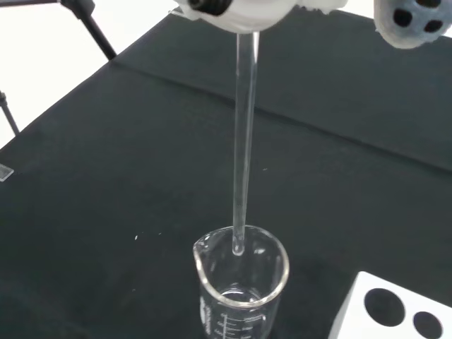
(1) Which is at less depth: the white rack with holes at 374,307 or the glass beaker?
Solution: The white rack with holes is closer.
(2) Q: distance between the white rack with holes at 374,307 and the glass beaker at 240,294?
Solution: Roughly 11.9 centimetres in a straight line.
